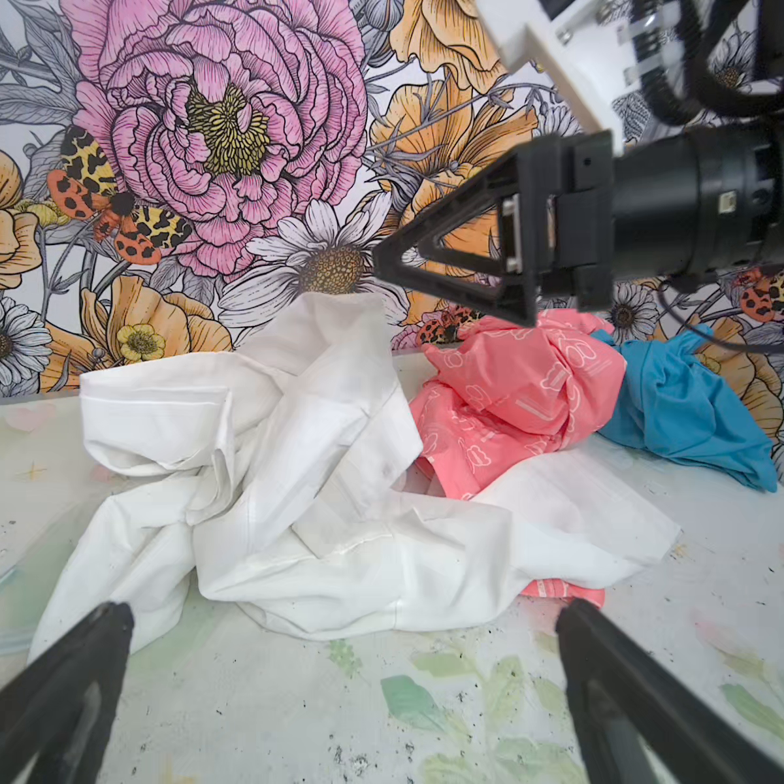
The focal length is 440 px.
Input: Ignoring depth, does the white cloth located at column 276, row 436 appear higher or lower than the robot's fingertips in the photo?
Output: Higher.
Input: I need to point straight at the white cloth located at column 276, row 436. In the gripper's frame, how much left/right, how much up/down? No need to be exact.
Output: 0.05 meters to the left, 0.10 meters down.
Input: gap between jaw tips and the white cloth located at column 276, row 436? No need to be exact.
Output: 0.24 meters.
